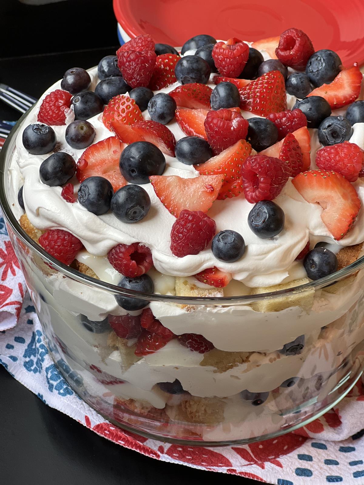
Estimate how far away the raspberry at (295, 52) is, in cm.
29.3
